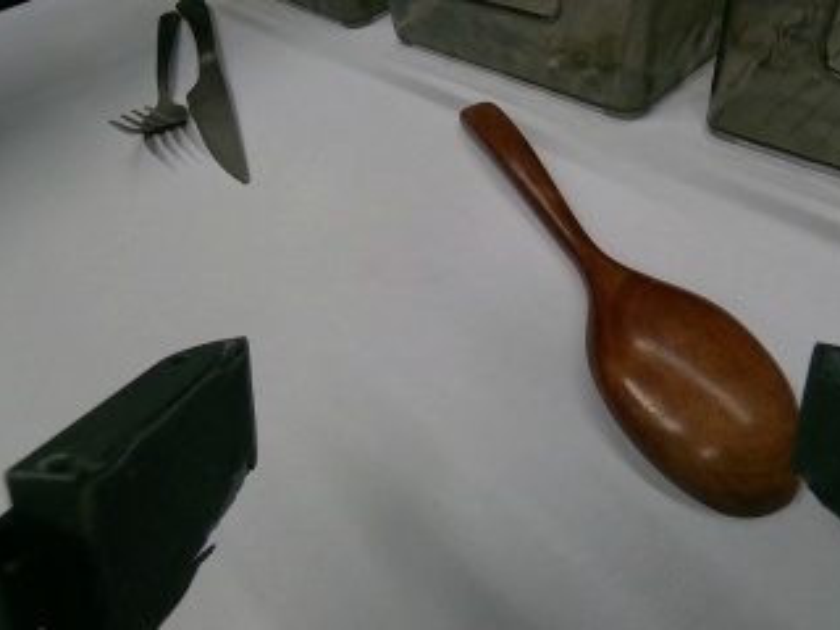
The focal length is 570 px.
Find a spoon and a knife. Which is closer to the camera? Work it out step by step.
Spoon: pixel (686, 374), depth ≈ 13.1 cm
Knife: pixel (208, 98), depth ≈ 28.8 cm
Depths: 13.1 < 28.8
Closer: spoon
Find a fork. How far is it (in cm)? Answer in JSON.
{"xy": [164, 116], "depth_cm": 27.8}
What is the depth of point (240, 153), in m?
0.251
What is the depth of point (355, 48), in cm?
29.9
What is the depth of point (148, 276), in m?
0.207
